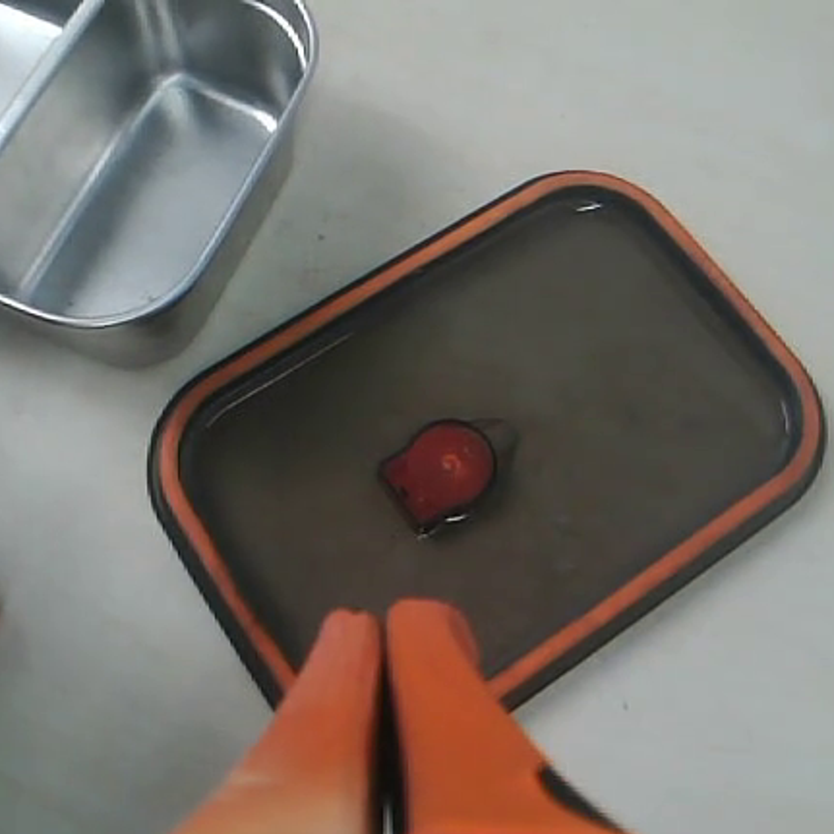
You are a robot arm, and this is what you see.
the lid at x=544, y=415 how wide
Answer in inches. roughly 6.2 inches
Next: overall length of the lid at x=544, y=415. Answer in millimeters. around 224 millimeters
